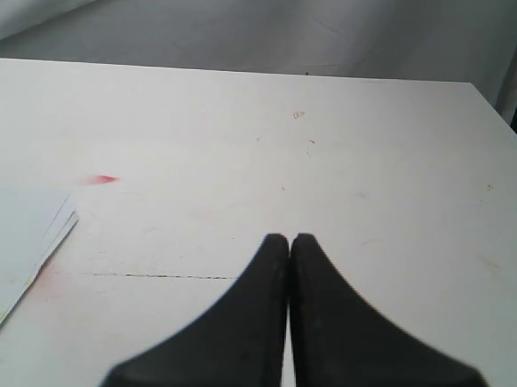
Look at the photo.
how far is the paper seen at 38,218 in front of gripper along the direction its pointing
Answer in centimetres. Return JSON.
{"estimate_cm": 23.8}

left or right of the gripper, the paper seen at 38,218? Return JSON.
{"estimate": "left"}

